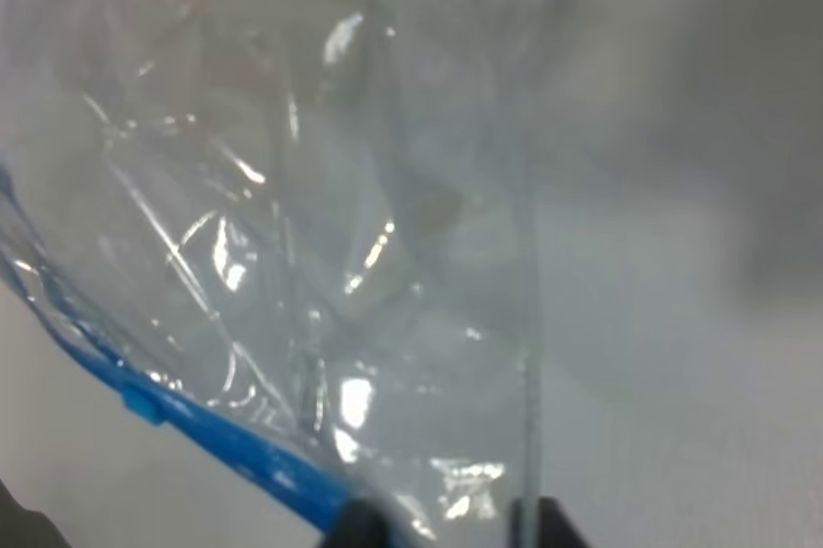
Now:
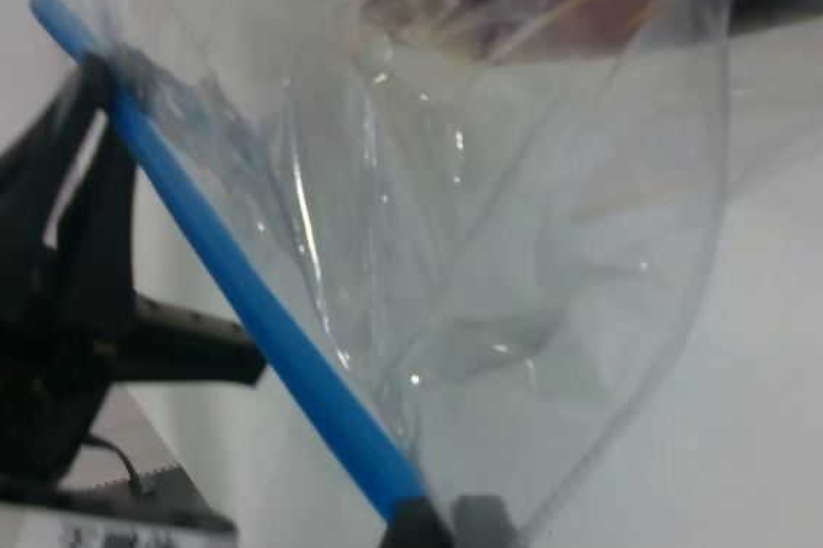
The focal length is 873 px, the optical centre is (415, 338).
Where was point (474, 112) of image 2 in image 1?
out of view
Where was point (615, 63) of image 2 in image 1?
out of view
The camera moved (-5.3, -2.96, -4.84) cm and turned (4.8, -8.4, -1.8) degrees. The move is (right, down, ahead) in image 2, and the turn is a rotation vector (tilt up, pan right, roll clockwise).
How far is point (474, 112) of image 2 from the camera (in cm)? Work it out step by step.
Same point in image 1: out of view, so can't triangulate
Depth ~ 30.4 cm
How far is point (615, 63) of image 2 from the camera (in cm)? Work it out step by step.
Same point in image 1: out of view, so can't triangulate
Depth ~ 25.1 cm
